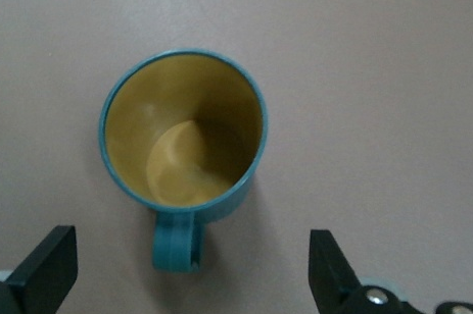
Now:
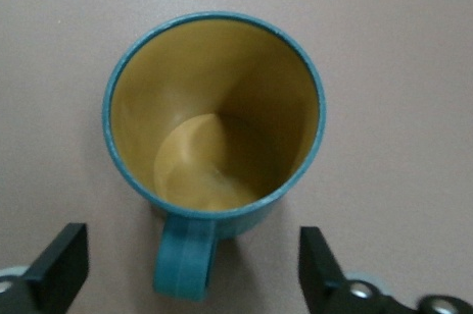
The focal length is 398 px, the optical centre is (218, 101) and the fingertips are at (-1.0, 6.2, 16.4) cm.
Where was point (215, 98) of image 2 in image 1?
[190, 109]
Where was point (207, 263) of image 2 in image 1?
[191, 245]
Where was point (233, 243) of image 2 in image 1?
[218, 225]
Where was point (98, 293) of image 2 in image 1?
[113, 278]
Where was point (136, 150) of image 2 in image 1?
[129, 163]
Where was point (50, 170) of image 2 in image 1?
[59, 184]
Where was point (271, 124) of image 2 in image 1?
[238, 125]
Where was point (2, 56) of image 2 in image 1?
[1, 91]
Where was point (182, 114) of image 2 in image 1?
[165, 125]
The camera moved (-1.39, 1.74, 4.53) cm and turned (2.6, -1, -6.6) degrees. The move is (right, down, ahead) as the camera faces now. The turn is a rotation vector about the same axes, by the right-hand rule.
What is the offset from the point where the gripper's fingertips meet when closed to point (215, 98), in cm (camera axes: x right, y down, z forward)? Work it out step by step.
Same point in image 1: (190, 109)
Lens distortion: small
With the camera's turn undone = (190, 109) rotated by (-2.6, 1, 6.6) degrees = (195, 124)
Parallax in y = 124 - 98 = 26 px
Pixels from centre = 124 - 101 = 23 px
Depth = (focal length * move down - pixels from centre * move ahead) / parallax = (398 * 1.74 - 23 * 4.53) / 26 = (692.52 - 104.19) / 26 = 588.33 / 26 = 22.6 cm
Right of the camera = (x - centre x) * depth / focal length = (215 - 218) * 22.6 / 398 = -0.2 cm
Down from the camera = (y - centre y) * depth / focal length = (98 - 101) * 22.6 / 398 = -0.2 cm
Offset = (right, down, depth) - fingertips = (-0.2, -0.2, 22.6) - (-1.0, 6.2, 16.4) = (0.8, -6.4, 6.2) cm
Would closing now pinch that exact spot? no
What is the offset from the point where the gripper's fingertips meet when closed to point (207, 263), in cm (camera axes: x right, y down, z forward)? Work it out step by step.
Same point in image 1: (191, 245)
Lens distortion: small
With the camera's turn undone = (191, 245) rotated by (-2.6, 1, 6.6) degrees = (180, 262)
Parallax in x = 180 - 207 = -27 px
Pixels from centre = 180 - 218 = -38 px
Depth = (focal length * move right - pixels from centre * move ahead) / parallax = (398 * (-1.39) - (-38) * 4.53) / (-27) = (-553.22 - (-172.14)) / (-27) = -381.08 / (-27) = 14.1 cm
Right of the camera = (x - centre x) * depth / focal length = (207 - 218) * 14.1 / 398 = -0.4 cm
Down from the camera = (y - centre y) * depth / focal length = (263 - 101) * 14.1 / 398 = 5.7 cm
Offset = (right, down, depth) - fingertips = (-0.4, 5.7, 14.1) - (-1.0, 6.2, 16.4) = (0.6, -0.5, -2.3) cm
Would closing now pinch that exact spot? yes
